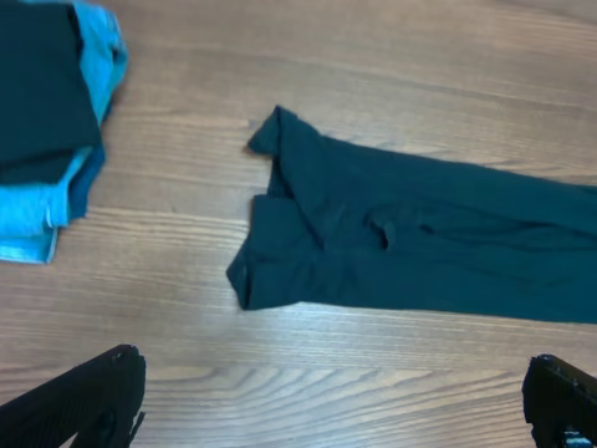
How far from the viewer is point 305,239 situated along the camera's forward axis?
1.531 ft

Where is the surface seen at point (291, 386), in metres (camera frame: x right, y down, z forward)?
(-0.007, 0.180, 0.450)

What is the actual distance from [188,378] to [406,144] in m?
0.38

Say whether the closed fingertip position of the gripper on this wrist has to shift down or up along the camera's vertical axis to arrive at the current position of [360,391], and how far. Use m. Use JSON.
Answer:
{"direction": "down", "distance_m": 0.158}

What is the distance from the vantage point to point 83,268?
0.44 m

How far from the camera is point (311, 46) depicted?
52.3 centimetres

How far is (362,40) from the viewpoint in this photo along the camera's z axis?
1.757 feet

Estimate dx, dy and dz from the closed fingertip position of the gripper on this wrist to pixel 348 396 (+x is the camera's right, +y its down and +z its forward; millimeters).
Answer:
(50, 163, 361)

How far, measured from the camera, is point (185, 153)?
47.8cm

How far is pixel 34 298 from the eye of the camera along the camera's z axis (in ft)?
1.42

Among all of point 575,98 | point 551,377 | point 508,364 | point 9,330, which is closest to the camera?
point 551,377

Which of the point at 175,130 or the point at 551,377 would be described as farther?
the point at 175,130

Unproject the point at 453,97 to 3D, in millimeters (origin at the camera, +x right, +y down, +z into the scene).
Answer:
(215, -175, 541)

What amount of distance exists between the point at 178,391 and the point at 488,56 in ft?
1.95

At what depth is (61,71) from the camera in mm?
354

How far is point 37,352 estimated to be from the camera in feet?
1.39

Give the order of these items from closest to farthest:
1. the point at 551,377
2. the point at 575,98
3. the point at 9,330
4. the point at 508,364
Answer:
the point at 551,377 < the point at 9,330 < the point at 508,364 < the point at 575,98

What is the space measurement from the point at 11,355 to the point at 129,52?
0.34 meters

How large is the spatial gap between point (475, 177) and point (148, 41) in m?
0.44

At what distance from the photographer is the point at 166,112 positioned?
1.584 ft

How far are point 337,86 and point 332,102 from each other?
0.079ft

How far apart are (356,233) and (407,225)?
65 millimetres

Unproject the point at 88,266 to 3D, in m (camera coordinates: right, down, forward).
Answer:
(-0.218, 0.045, 0.444)

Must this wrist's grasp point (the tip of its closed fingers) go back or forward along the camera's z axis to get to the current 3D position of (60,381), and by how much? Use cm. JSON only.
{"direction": "back", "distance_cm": 1.9}

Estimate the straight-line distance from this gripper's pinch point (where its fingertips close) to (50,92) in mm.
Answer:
365

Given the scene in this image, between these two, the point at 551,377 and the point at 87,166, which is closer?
the point at 551,377

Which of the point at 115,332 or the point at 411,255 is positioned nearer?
the point at 115,332
